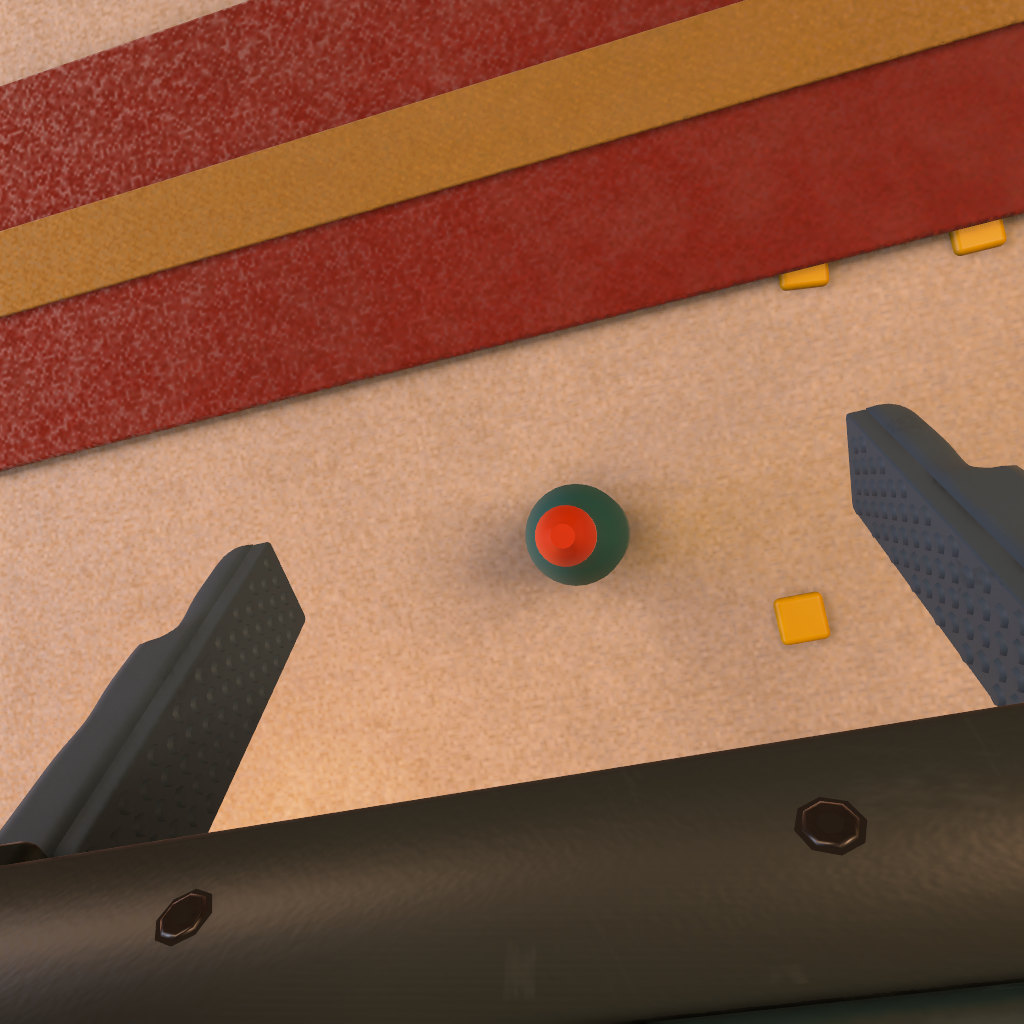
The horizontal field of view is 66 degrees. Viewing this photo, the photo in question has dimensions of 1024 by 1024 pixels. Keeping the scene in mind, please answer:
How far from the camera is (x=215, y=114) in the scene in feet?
2.31

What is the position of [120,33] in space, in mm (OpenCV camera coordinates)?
(-367, -449, 735)

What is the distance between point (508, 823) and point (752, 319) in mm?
629

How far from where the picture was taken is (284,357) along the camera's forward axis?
27.10 inches

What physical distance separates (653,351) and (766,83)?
0.22m

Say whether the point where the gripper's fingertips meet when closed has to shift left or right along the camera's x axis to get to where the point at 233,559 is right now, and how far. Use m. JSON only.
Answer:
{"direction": "left", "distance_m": 0.062}

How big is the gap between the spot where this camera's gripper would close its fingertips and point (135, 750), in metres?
0.08

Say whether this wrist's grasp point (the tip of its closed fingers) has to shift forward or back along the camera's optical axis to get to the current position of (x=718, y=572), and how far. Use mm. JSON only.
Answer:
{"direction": "forward", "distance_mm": 481}

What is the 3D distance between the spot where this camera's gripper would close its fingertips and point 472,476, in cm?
52.0

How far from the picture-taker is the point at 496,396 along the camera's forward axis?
2.190ft

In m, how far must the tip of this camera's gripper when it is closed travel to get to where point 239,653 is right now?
0.06

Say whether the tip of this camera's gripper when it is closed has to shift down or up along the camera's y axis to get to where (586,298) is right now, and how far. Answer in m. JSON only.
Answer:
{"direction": "up", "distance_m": 0.178}

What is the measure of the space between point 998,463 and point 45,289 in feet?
2.73

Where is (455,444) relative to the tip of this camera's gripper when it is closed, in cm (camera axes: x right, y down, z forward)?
(-5.6, -6.0, 52.0)

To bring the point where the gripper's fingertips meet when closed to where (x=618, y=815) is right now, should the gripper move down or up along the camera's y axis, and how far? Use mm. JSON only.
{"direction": "down", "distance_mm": 21}

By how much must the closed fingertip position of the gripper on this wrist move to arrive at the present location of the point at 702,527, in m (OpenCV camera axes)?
(0.147, 0.010, 0.484)

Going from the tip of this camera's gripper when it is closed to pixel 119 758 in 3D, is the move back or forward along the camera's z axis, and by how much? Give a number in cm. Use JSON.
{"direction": "back", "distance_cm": 4.6}

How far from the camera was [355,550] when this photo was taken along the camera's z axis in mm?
686

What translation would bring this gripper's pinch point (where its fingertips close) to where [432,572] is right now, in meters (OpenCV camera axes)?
(-0.076, 0.050, 0.522)

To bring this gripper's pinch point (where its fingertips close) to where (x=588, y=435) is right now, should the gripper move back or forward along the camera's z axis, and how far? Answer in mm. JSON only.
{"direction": "forward", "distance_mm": 501}
